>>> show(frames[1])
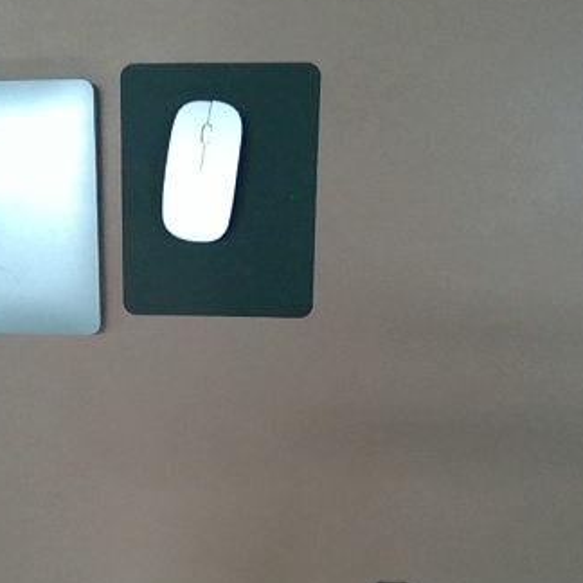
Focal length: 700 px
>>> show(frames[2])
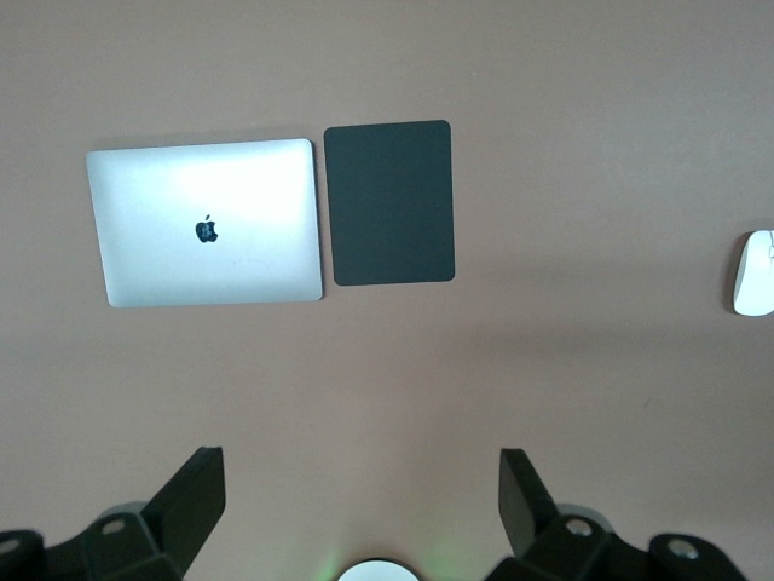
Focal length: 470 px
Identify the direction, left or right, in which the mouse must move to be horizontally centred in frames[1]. right
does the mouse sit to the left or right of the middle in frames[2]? right
